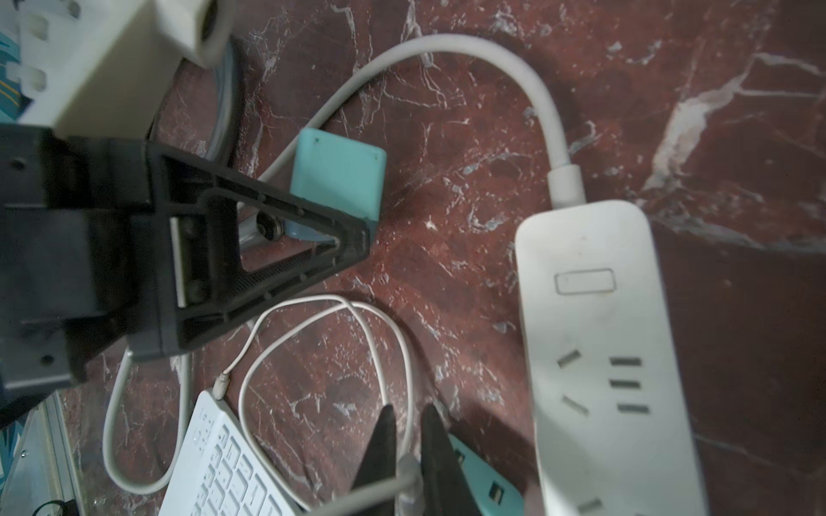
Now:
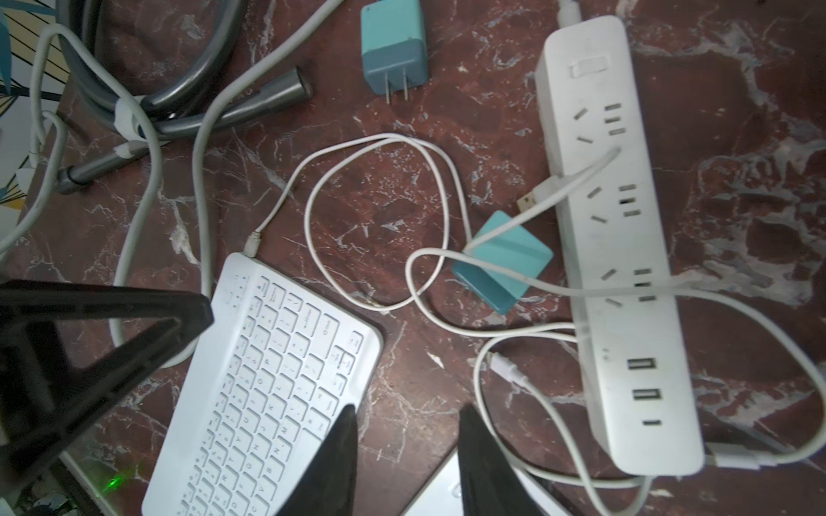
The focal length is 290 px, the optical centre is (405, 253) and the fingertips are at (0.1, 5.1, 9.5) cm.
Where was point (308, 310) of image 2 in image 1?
[255, 485]
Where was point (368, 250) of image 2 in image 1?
[318, 430]
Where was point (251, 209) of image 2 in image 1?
[225, 343]
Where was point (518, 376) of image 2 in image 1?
out of view
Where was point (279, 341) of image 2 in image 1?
[230, 508]
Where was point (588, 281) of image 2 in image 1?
out of view
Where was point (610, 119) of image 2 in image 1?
[620, 381]
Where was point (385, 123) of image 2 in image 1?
[345, 278]
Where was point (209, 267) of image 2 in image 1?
[186, 397]
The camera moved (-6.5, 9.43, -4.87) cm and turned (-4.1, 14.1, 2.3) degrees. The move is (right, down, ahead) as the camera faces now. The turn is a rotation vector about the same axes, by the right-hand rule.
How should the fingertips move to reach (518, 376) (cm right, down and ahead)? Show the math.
In image 1: out of view, so can't triangulate
Depth by eye ≈ 16.7 cm
Right of the camera ≈ 6.5 cm
Down from the camera ≈ 6.6 cm
From the fingertips = (right, down, depth) − fingertips = (6.5, 6.6, 16.7) − (0.1, 5.1, 9.5) = (6.4, 1.5, 7.2) cm
Would closing now pinch that exact spot? no
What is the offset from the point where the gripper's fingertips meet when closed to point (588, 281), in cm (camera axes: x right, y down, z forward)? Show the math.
In image 1: out of view, so can't triangulate
Depth by eye ≈ 15.4 cm
Right of the camera = (x − centre x) × depth ÷ focal length = (588 − 405) × 15.4 ÷ 290 = 9.7 cm
Down from the camera = (y − centre y) × depth ÷ focal length = (281 − 253) × 15.4 ÷ 290 = 1.5 cm
From the fingertips = (right, down, depth) − fingertips = (9.7, 1.5, 15.4) − (0.1, 5.1, 9.5) = (9.6, -3.6, 5.9) cm
Would closing now pinch that exact spot? no
